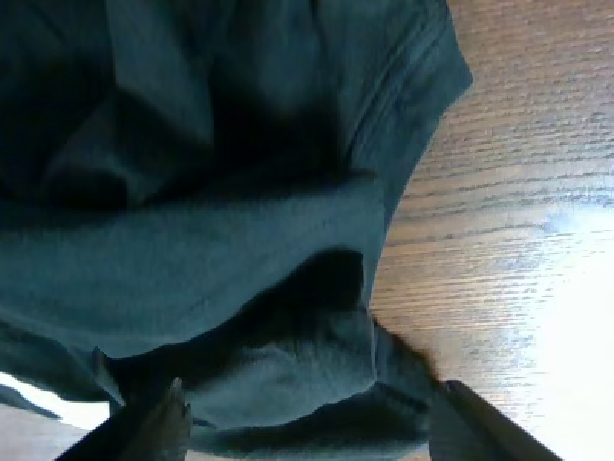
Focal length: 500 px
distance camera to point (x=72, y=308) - 15.1 cm
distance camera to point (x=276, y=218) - 14.7 cm
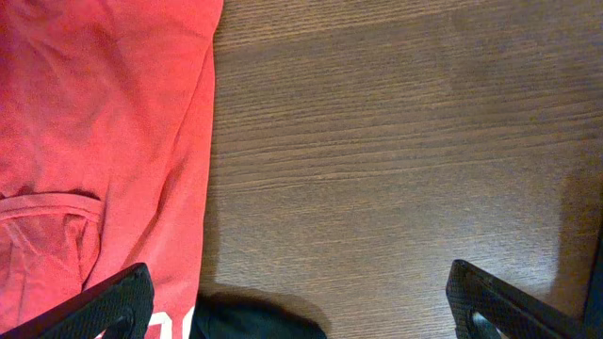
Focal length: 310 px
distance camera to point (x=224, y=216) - 23.1 cm
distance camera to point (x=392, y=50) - 20.8 cm
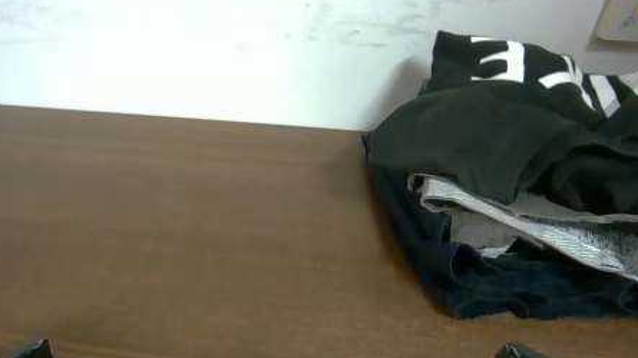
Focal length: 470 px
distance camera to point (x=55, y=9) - 54.5 cm
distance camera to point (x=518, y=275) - 35.8 cm
